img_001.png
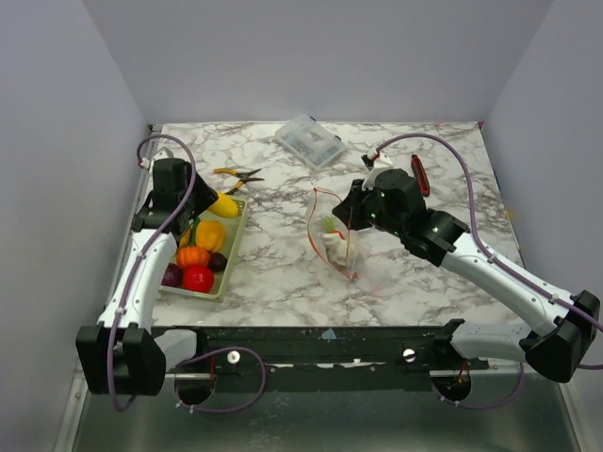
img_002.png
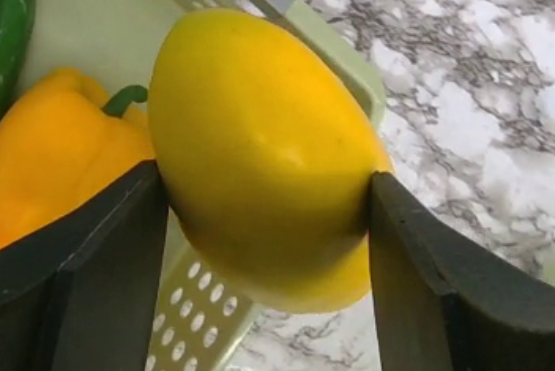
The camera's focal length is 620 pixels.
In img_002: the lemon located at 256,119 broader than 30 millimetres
yes
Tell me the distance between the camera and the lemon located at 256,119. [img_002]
121 millimetres
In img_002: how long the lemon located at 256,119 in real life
79 millimetres
